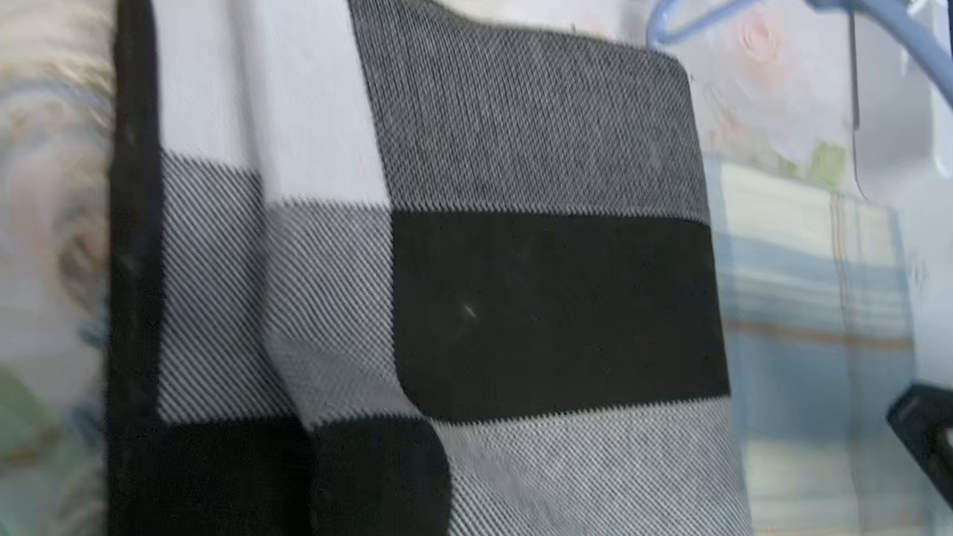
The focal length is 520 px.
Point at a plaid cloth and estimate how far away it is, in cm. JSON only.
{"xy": [427, 469], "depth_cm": 16.5}
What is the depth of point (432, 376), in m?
0.182
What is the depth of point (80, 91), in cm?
17.6
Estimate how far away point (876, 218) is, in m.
0.326
